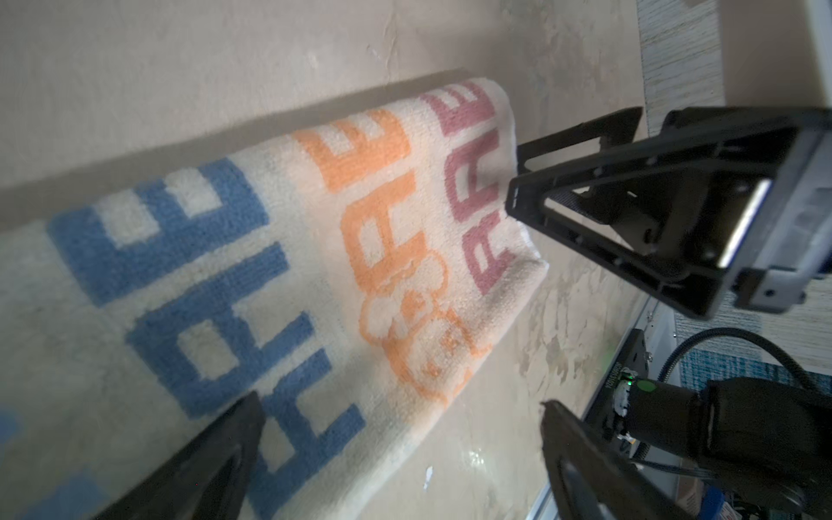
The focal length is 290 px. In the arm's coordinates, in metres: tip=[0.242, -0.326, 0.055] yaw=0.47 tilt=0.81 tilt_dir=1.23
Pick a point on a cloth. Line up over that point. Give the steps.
Cloth: pixel (325, 269)
Going straight down, the gripper lands at: (362, 396)
Error right in the image ≈ -0.015 m
Error up in the image ≈ 0.046 m
Image right, in the arm's axes = (cos(yaw), sin(yaw)) = (cos(0.47), sin(0.47)) = (0.892, 0.453)
Image up, in the arm's axes = (-sin(yaw), cos(yaw)) = (-0.453, 0.892)
Move = error right · image right + error up · image up = -0.015 · (0.892, 0.453) + 0.046 · (-0.453, 0.892) = (-0.034, 0.034) m
Target = tip + move = (0.242, -0.326) + (-0.034, 0.034) = (0.208, -0.292) m
Distance to move = √((-0.034)² + 0.034²) = 0.048 m
Lined up before moving (within 0.02 m)? 0.048 ≥ 0.02, so no
